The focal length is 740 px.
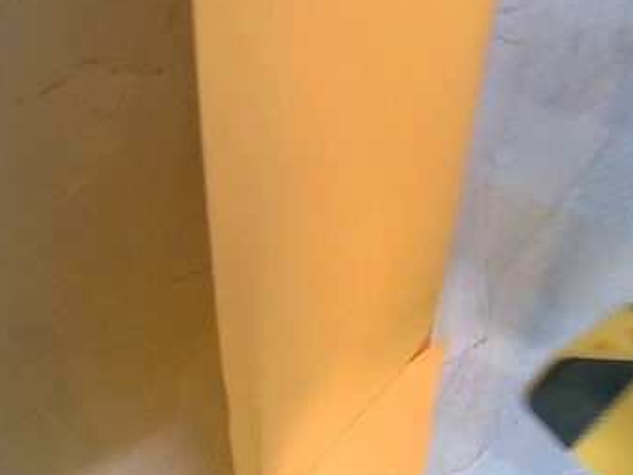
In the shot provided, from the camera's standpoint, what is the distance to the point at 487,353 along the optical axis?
20.1cm

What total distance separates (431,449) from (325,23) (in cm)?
13.0

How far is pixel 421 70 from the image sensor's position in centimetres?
12.3

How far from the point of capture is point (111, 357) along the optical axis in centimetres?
9.1

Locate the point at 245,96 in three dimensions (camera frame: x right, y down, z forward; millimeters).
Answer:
(-9, -18, 93)

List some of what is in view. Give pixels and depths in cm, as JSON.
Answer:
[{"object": "folded paper sheet", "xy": [346, 89], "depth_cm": 10.9}]

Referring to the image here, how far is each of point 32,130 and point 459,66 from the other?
8.3 centimetres

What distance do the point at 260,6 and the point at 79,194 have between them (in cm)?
3.2

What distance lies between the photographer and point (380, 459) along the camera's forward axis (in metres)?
0.17

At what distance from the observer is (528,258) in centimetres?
19.9

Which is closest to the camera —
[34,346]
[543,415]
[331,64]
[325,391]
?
[34,346]

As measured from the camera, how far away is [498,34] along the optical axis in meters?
0.14

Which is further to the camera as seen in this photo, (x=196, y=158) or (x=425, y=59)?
(x=425, y=59)

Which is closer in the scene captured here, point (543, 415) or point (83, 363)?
point (83, 363)

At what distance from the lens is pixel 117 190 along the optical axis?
0.08m

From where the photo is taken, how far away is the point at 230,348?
0.353 feet

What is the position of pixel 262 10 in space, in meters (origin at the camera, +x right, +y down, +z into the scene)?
(-0.007, -0.028, 0.090)

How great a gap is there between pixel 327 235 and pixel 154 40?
0.159ft
